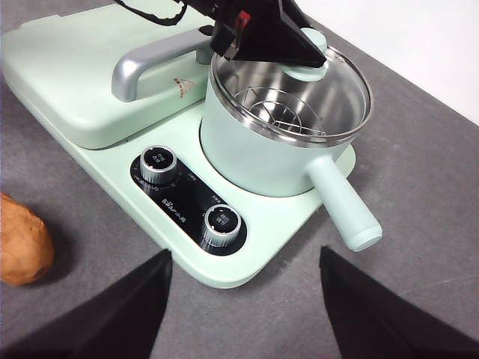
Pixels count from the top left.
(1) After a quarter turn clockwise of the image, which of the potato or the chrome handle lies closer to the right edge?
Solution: The chrome handle.
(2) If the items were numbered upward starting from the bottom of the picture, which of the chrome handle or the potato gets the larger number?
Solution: The chrome handle.
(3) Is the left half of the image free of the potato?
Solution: No.
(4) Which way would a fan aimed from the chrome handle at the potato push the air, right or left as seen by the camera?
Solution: Left.
